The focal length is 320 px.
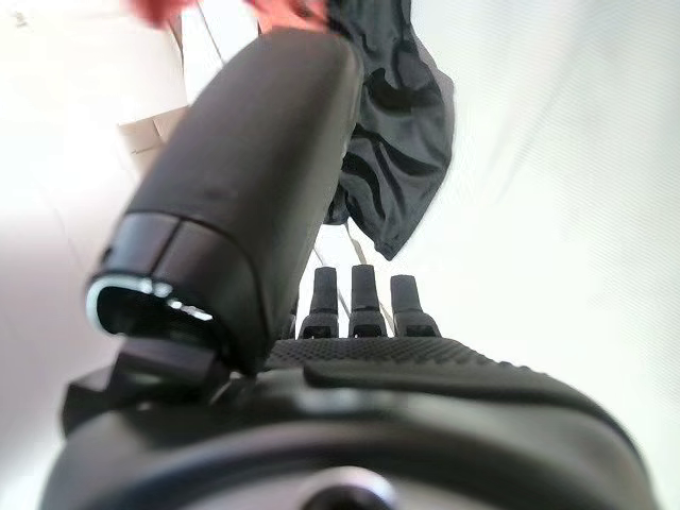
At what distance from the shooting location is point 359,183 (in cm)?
47.7

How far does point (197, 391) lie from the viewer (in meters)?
0.047

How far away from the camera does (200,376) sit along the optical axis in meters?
0.046

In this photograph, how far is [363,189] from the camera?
47.7 cm

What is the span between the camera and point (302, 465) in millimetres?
42

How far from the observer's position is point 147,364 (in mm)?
46

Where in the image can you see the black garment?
(400, 137)
